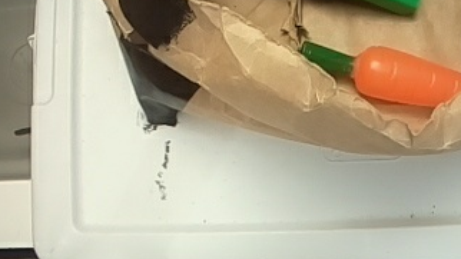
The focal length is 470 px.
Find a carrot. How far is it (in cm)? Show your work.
Pixel: (391, 75)
Opposite edges: (379, 99), (391, 49)
Span in the image = sqrt((391 - 379)^2 + (99 - 49)^2) = 51 px
True span ≈ 2.9 cm
Distance from the camera = focal length * true span / span in the image = 470 * 2.9 / 51 = 26.7 cm
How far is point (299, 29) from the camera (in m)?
0.282
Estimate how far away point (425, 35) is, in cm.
28.3
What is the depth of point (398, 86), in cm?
26.0
